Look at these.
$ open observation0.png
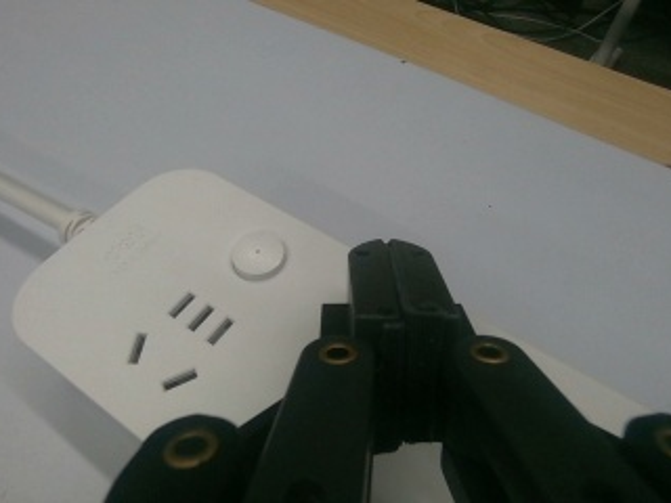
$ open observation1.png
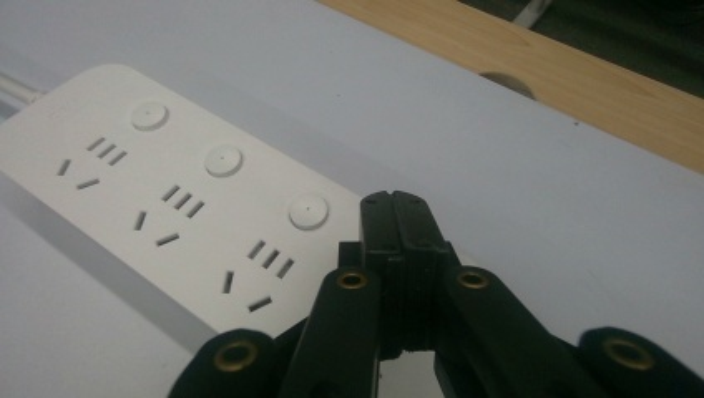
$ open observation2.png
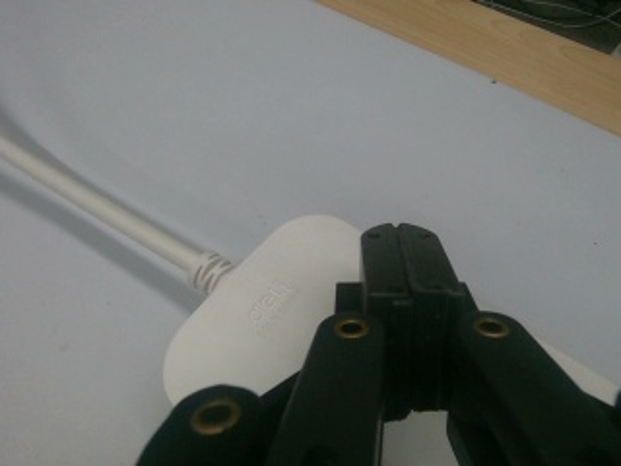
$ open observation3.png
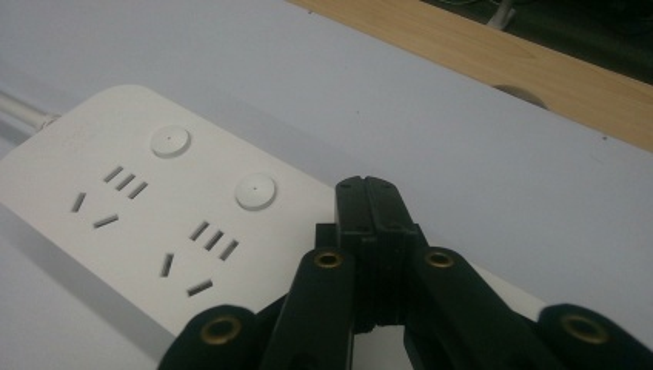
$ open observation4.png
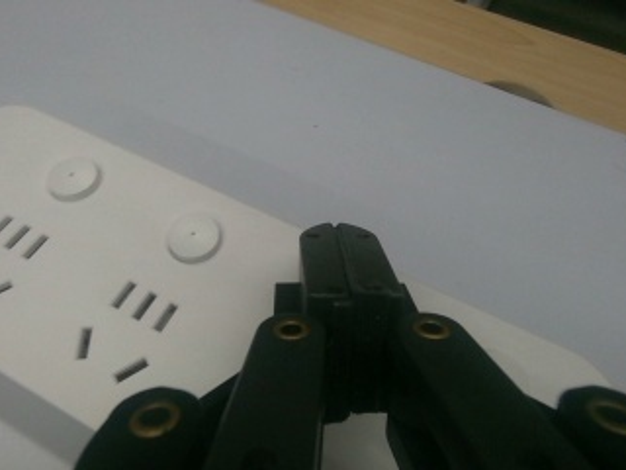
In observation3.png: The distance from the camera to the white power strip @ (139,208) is 11 cm.
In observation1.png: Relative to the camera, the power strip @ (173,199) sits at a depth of 13 cm.
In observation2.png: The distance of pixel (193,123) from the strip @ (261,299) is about 11 cm.
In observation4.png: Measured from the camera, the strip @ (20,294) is 10 cm away.
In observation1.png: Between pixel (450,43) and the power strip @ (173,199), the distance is 23 cm.
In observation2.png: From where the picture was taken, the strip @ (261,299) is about 11 cm away.
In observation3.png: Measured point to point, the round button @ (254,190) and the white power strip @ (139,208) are 4 cm apart.
